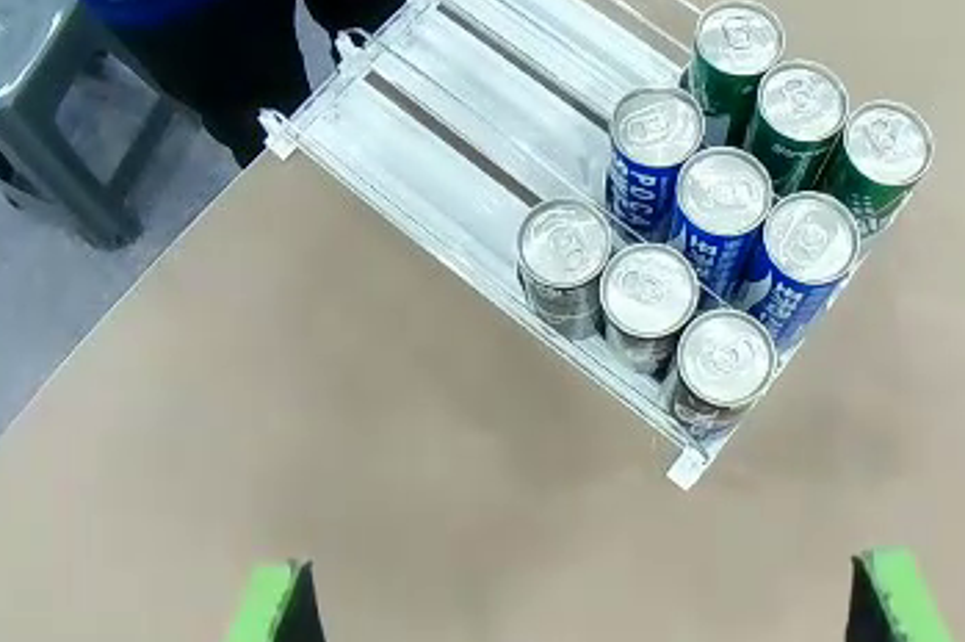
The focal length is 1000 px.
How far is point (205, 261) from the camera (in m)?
0.66
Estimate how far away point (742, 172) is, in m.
0.53
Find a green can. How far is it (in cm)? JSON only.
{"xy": [800, 98], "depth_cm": 54.0}
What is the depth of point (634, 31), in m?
0.71
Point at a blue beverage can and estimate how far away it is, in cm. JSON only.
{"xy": [800, 264], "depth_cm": 50.8}
